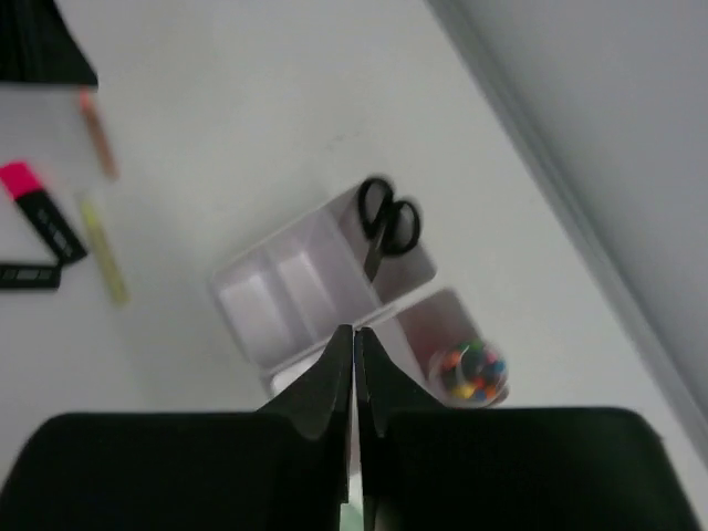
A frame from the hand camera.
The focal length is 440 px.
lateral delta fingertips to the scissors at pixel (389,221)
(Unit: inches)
Right: 1.0 inches
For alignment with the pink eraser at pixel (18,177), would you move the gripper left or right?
Left
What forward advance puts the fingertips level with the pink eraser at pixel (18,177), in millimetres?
233 millimetres
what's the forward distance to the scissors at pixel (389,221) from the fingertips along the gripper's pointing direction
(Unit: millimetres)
168 millimetres
